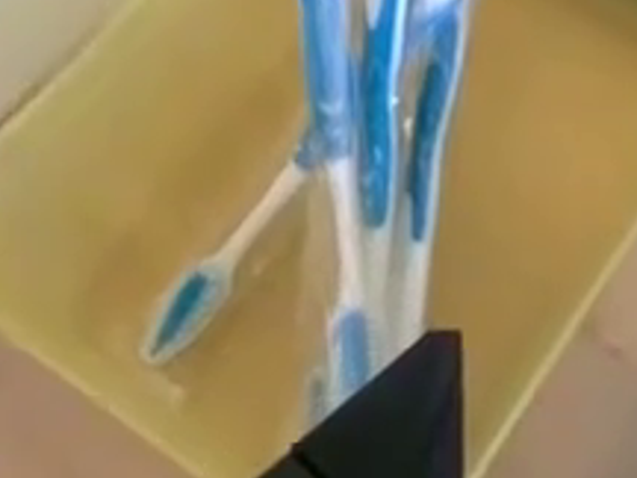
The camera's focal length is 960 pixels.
I need to know if the yellow bin at [561, 72] is closer than 6 inches to the camera. Answer yes or no.

No

Camera-to-surface at [110, 337] range in inches?

10.5 inches

Who is nearer to the camera, the surface at [364, 346] or the surface at [275, 149]?

The surface at [364, 346]

how far between the surface at [275, 149] and the yellow bin at [561, 72]
[inches]

3.5 inches

Between the surface at [10, 302] and the surface at [538, 202], what's closest to the camera?

The surface at [10, 302]

